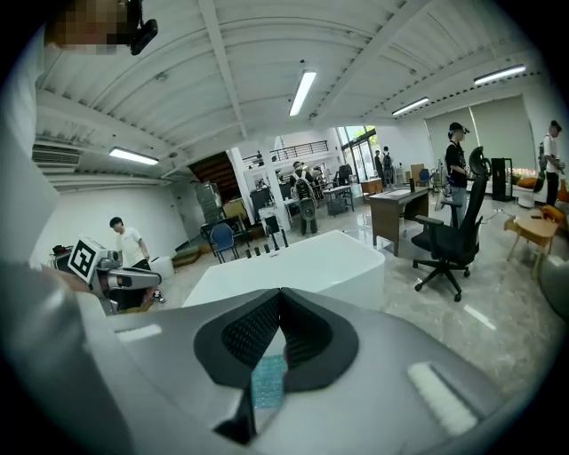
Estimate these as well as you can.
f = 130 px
Of the two, the surface at [289, 235] and the surface at [362, 197], the farther is the surface at [362, 197].
As for the surface at [347, 258] and the surface at [237, 102], the farther away is the surface at [237, 102].
When the surface at [294, 226] and the surface at [336, 283] are compared by camera distance, the farther is the surface at [294, 226].
